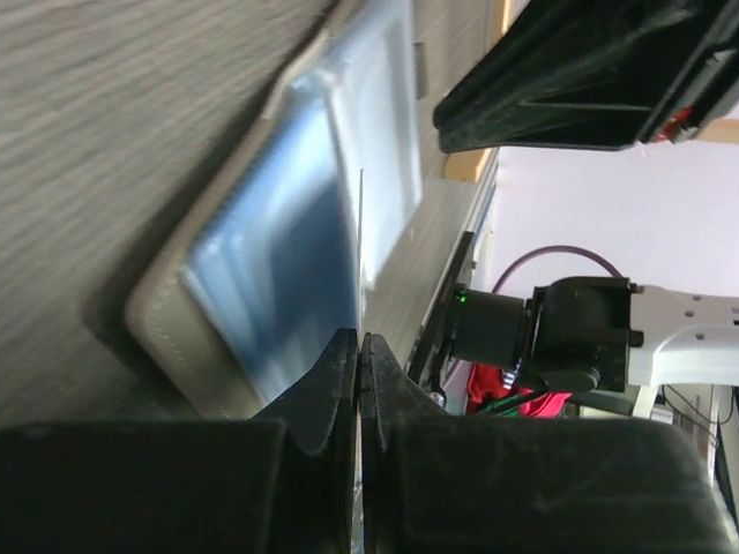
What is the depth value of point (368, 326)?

It's 9.8 in away.

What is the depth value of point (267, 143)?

It's 4.6 in away.

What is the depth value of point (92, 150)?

It's 3.2 in away.

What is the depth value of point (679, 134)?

It's 7.6 in away.

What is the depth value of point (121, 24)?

It's 3.3 in away.

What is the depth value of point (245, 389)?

It's 5.0 in away.

